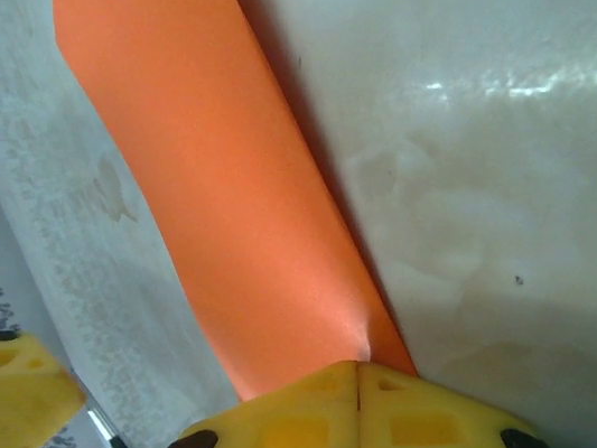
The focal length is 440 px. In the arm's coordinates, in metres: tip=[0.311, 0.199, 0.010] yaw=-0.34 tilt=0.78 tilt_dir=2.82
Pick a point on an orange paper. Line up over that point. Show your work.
Orange paper: at (159, 45)
Going straight down, the gripper lands at: (364, 380)
Offset right in the image ≈ -0.061 m
Offset up in the image ≈ 0.064 m
Image right, in the arm's axes = (cos(yaw), sin(yaw)) = (cos(-0.34), sin(-0.34)) = (0.943, -0.333)
Image up, in the arm's axes = (-sin(yaw), cos(yaw)) = (0.333, 0.943)
Move = offset right × image right + offset up × image up = -0.061 × (0.943, -0.333) + 0.064 × (0.333, 0.943) = (-0.036, 0.081) m
Target = tip + move = (0.311, 0.199) + (-0.036, 0.081) = (0.275, 0.280) m
Distance to move = √((-0.036)² + 0.081²) = 0.089 m
Lined up already (within 0.02 m)? 0.089 ≥ 0.02, so no
